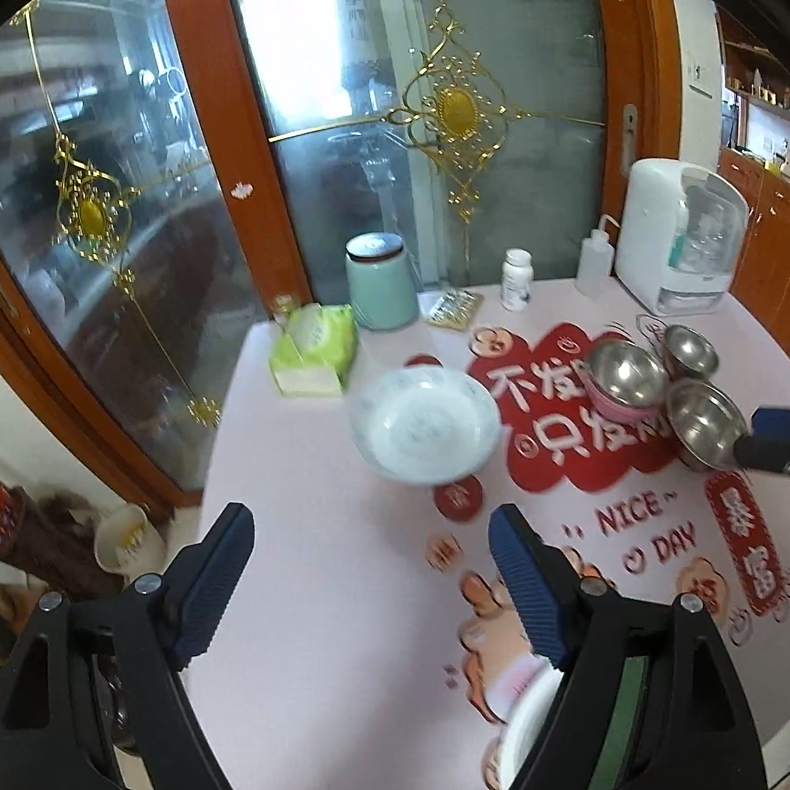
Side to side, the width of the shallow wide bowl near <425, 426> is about 17.6 centimeters.
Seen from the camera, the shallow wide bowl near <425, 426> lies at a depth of 45.7 centimeters.
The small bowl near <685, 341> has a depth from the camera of 42.5 centimeters.
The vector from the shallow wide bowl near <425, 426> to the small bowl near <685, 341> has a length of 45.2 centimeters.
